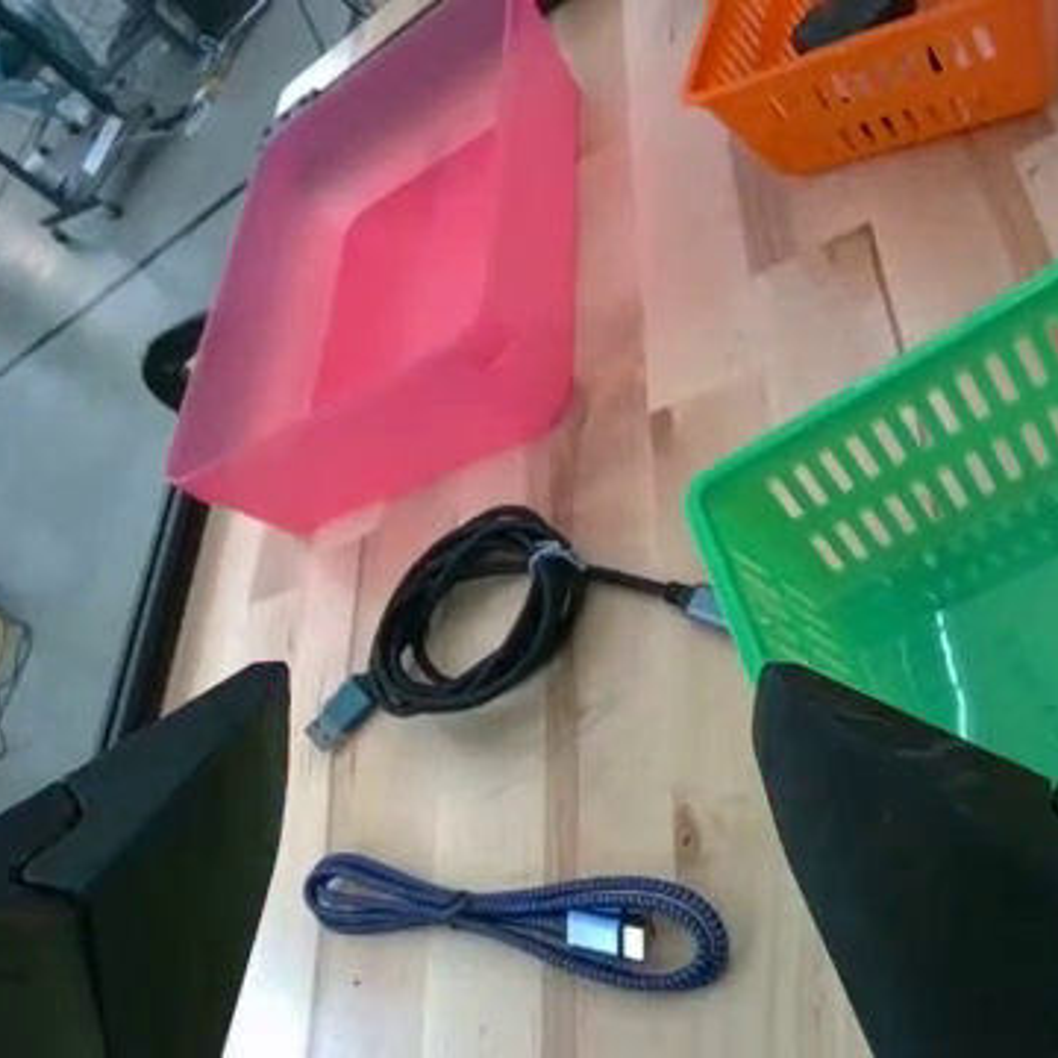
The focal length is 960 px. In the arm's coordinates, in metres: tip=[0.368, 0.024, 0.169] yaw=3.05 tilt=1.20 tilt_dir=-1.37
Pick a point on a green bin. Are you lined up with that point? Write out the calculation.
Green bin: at (1041, 539)
Going straight down, the gripper lands at: (944, 1033)
Offset right in the image ≈ 0.063 m
Offset up in the image ≈ 0.100 m
Image right, in the arm's axes = (cos(yaw), sin(yaw)) = (cos(3.05), sin(3.05)) = (-0.996, 0.091)
Image up, in the arm's axes = (-sin(yaw), cos(yaw)) = (-0.091, -0.996)
Move = offset right · image right + offset up · image up = 0.063 · (-0.996, 0.091) + 0.100 · (-0.091, -0.996) = (-0.072, -0.094) m
New position = tip + move = (0.368, 0.024) + (-0.072, -0.094) = (0.296, -0.070) m
Length of the move = √((-0.072)² + (-0.094)²) = 0.118 m
Lined up (within 0.02 m)? 0.118 ≥ 0.02, so no
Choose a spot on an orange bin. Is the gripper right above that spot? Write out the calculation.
Orange bin: at (944, 72)
Going straight down, the gripper lands at: (944, 1033)
Offset right in the image ≈ 0.103 m
Offset up in the image ≈ 0.243 m
Image right, in the arm's axes = (cos(yaw), sin(yaw)) = (cos(3.05), sin(3.05)) = (-0.996, 0.091)
Image up, in the arm's axes = (-sin(yaw), cos(yaw)) = (-0.091, -0.996)
Move = offset right · image right + offset up · image up = 0.103 · (-0.996, 0.091) + 0.243 · (-0.091, -0.996) = (-0.125, -0.233) m
New position = tip + move = (0.368, 0.024) + (-0.125, -0.233) = (0.243, -0.209) m
Length of the move = √((-0.125)² + (-0.233)²) = 0.264 m
Lined up (within 0.02 m)? 0.264 ≥ 0.02, so no
